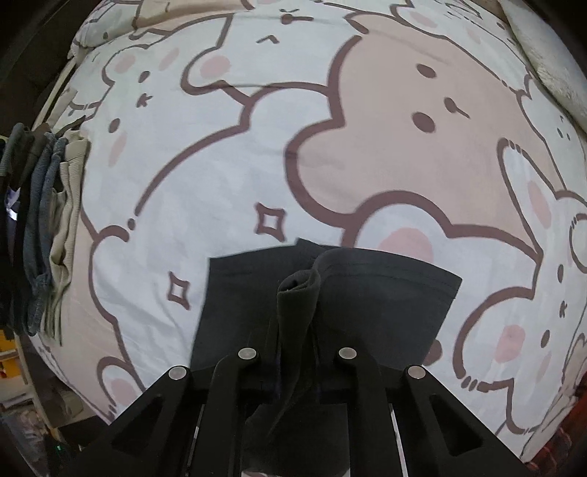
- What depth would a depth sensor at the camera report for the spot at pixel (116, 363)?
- ~7.0 in.
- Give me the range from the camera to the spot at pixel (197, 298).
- ~6.9 in.
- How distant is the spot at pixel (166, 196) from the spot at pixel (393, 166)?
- ~8.0 in.
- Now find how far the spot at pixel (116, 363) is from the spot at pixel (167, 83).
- ~13.6 in.
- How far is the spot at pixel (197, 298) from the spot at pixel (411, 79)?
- ~11.7 in.
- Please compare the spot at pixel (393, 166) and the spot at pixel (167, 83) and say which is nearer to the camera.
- The spot at pixel (393, 166).
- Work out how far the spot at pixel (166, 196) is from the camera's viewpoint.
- ~7.2 in.
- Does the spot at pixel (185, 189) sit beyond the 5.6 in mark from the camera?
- Yes.
